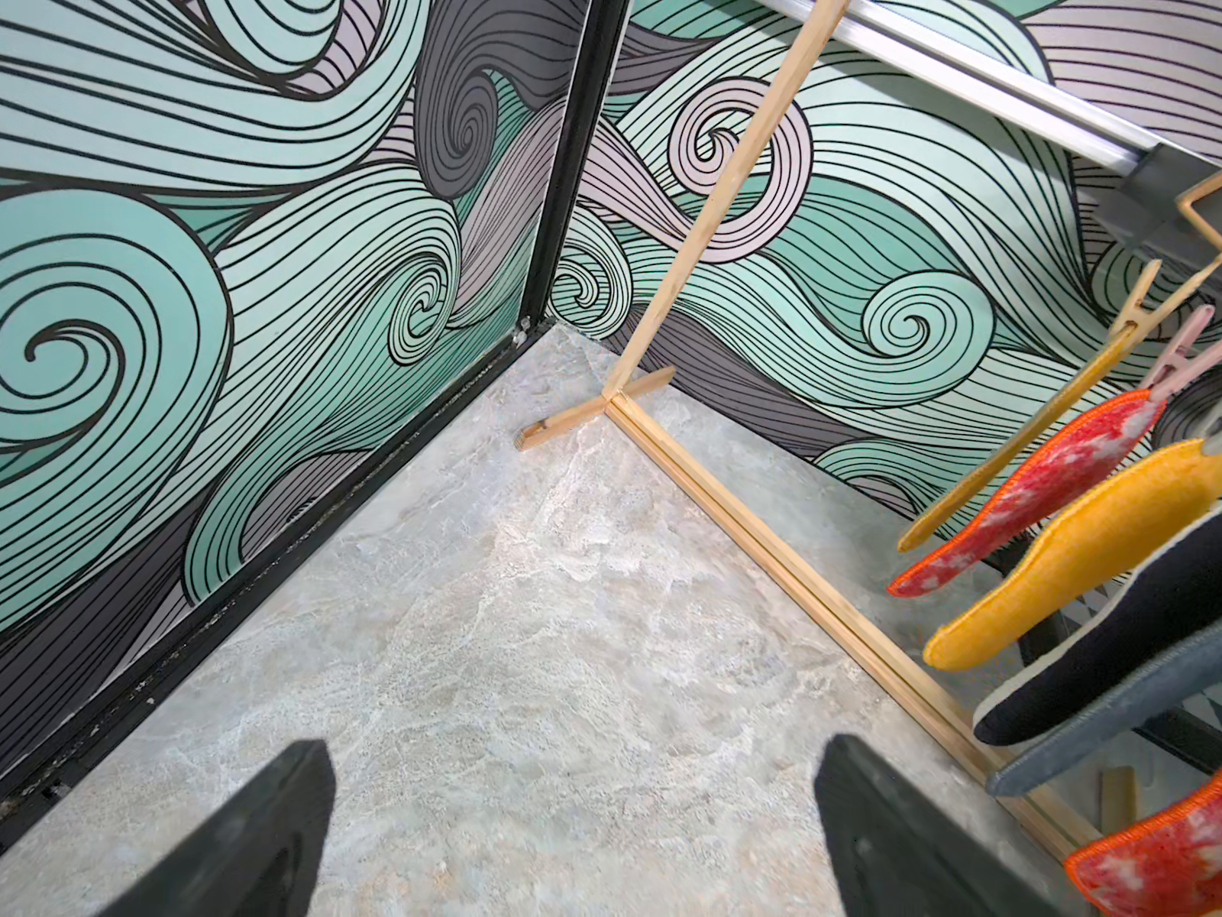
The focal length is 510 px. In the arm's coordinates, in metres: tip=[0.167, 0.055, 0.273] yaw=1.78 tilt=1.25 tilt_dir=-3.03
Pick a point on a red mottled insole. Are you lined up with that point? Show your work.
Red mottled insole: at (1107, 434)
Going straight down, the gripper lands at: (435, 915)
Error right in the image ~ 0.383 m
Error up in the image ~ 0.222 m
Image right, in the arm's axes = (cos(yaw), sin(yaw)) = (cos(1.78), sin(1.78)) = (-0.208, 0.978)
Image up, in the arm's axes = (-sin(yaw), cos(yaw)) = (-0.978, -0.208)
Move = error right * image right + error up * image up = 0.383 * (-0.208, 0.978) + 0.222 * (-0.978, -0.208) = (-0.297, 0.328) m
New position = tip + move = (0.167, 0.055) + (-0.297, 0.328) = (-0.130, 0.383) m
Length of the move = sqrt((-0.297)**2 + 0.328**2) = 0.442 m
Lined up (within 0.02 m)? 0.442 >= 0.02, so no
